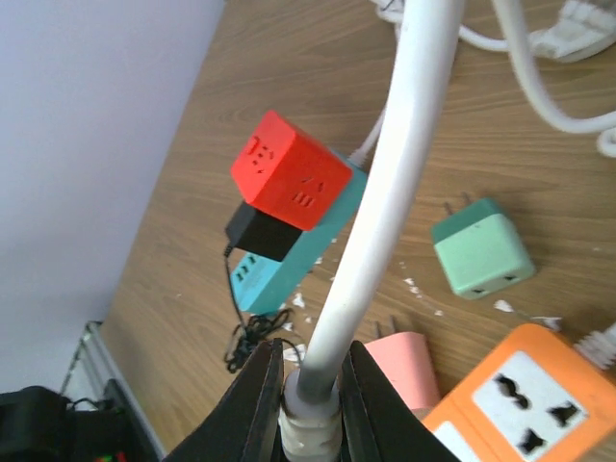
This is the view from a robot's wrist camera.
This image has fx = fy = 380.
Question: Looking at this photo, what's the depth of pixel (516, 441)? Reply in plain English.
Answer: It's about 16.0 cm away.

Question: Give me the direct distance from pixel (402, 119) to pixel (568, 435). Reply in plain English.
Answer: Around 16.4 cm.

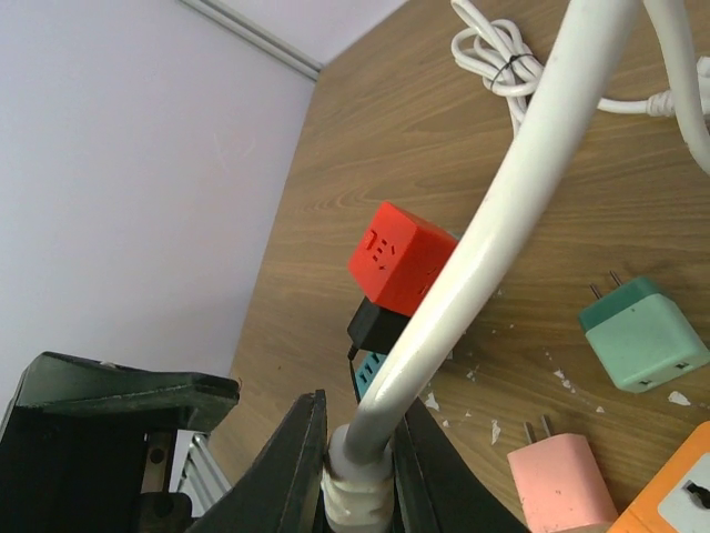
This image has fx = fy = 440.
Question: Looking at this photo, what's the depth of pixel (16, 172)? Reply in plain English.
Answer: It's about 62.3 cm away.

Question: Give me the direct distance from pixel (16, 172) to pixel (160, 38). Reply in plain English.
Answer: Around 31.3 cm.

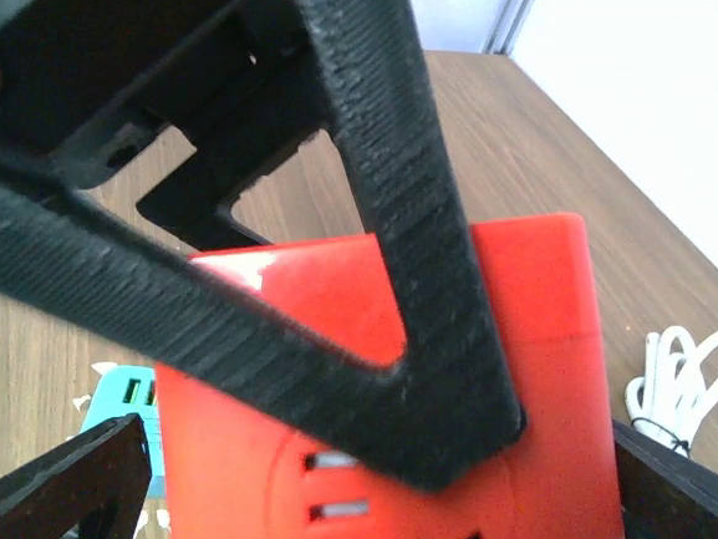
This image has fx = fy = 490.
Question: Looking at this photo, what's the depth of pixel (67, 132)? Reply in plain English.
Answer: It's about 5.4 cm away.

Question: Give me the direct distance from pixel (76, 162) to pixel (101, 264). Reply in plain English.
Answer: Around 5.5 cm.

